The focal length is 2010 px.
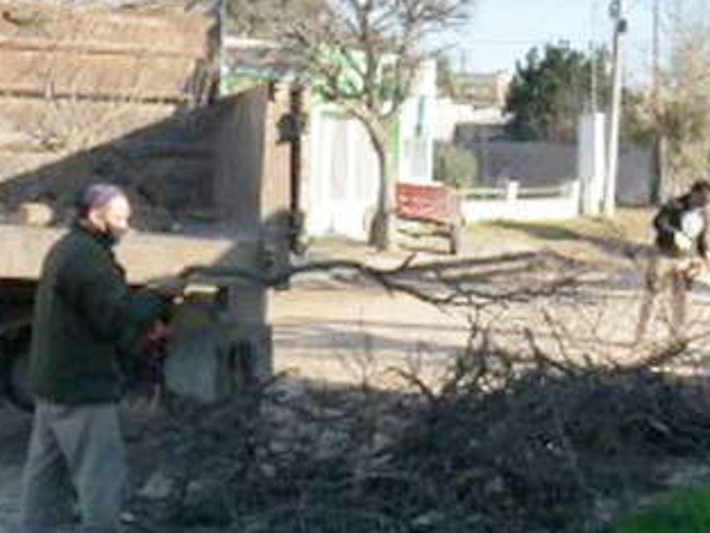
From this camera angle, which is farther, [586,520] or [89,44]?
[89,44]

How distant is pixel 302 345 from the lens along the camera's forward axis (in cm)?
1826

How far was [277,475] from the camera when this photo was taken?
8.73 meters

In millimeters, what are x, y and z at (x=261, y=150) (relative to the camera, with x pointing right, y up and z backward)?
(-512, 638, -11126)

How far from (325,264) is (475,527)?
1.86 meters

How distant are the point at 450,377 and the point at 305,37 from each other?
24.0 meters

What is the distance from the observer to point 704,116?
55701 millimetres

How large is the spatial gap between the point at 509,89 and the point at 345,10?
26.2 metres

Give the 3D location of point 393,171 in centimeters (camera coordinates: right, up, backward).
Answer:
(68, 169, -3567)

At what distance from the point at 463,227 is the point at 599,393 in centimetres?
2639

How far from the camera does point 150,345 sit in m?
10.5

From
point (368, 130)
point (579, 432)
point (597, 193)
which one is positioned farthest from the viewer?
point (597, 193)

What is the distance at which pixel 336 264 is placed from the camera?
10052 mm

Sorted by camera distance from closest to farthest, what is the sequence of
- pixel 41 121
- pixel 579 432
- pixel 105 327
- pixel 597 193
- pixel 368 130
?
pixel 105 327, pixel 579 432, pixel 41 121, pixel 368 130, pixel 597 193

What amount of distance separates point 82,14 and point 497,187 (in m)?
37.5

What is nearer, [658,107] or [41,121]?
[41,121]

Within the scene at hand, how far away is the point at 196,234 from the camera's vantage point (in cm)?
1114

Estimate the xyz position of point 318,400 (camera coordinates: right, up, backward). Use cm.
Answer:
(-17, -63, -951)

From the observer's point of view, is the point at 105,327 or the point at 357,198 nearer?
the point at 105,327

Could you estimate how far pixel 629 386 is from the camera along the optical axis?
1137 cm

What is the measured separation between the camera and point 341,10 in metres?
35.8

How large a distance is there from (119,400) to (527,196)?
37939mm

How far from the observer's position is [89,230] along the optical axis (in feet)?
28.2
